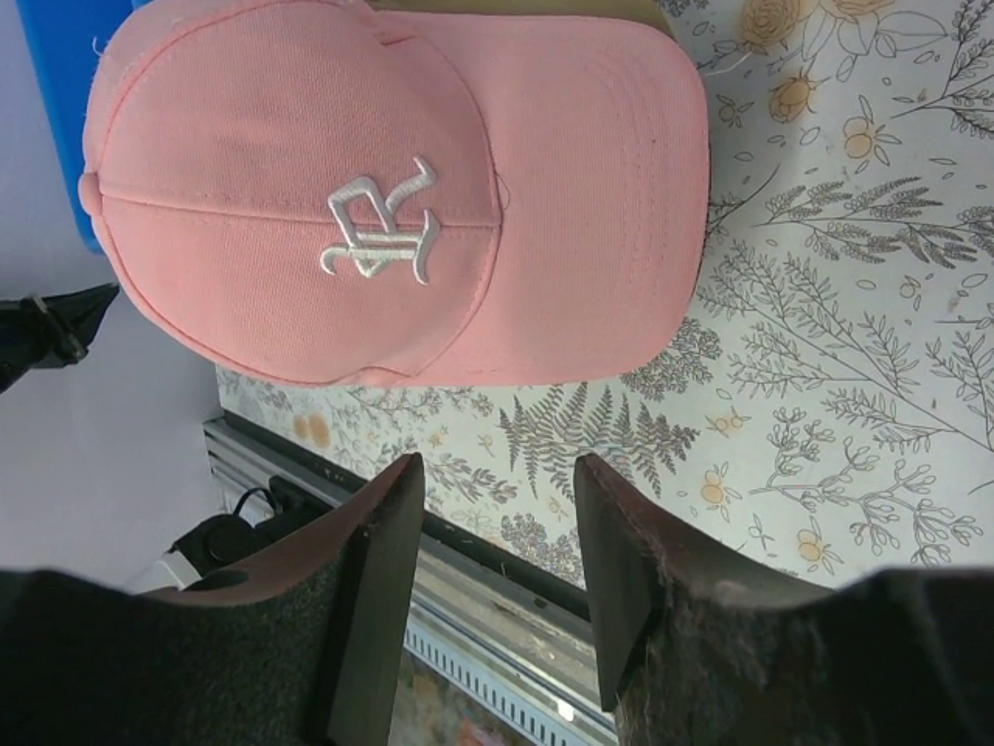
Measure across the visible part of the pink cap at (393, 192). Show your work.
Actual span ≈ 22.1 cm
Edge pixels: (81, 192), (705, 192)
Span in the image = 705 - 81 = 624 px
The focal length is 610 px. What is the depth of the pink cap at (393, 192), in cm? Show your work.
Depth = focal length * actual span / span in the image = 610 * 22.1 / 624 = 21.6 cm
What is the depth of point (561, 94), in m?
0.225
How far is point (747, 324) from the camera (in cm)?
31.8
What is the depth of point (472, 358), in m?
0.281
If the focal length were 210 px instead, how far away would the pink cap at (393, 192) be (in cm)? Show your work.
Depth = focal length * actual span / span in the image = 210 * 22.1 / 624 = 7.4 cm
